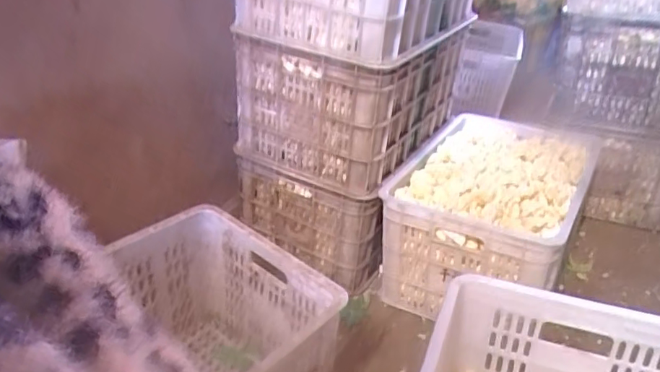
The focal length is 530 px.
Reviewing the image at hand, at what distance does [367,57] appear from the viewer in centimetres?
97.2

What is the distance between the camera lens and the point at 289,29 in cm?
108.2

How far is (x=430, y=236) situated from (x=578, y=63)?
615 mm

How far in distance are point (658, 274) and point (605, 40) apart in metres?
0.59

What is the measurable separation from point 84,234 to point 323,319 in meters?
0.66

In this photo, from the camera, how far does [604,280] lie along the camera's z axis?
1265mm

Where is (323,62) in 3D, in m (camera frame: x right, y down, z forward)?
(-0.013, -0.233, 1.002)

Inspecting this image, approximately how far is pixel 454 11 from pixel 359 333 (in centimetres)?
70.8

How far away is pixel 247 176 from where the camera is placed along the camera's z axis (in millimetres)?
1257

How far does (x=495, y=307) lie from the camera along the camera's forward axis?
30.38 inches

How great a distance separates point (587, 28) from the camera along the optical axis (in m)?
1.24

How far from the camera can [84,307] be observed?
0.15 metres

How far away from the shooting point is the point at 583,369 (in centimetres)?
77.2

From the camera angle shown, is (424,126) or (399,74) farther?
(424,126)

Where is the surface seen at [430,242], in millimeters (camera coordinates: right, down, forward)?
(202, 114, 1065)

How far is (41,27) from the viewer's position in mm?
886

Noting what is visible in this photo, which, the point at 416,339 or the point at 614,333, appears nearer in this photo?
the point at 614,333

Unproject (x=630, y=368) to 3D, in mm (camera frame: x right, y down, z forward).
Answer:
(423, 257, 739)

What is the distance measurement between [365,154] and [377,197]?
0.10 metres

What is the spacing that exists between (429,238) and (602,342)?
387mm

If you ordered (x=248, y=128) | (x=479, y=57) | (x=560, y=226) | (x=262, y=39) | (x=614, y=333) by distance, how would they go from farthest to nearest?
(x=479, y=57)
(x=248, y=128)
(x=262, y=39)
(x=560, y=226)
(x=614, y=333)

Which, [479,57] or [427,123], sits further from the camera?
[479,57]

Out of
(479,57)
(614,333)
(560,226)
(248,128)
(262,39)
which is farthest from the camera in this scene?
(479,57)
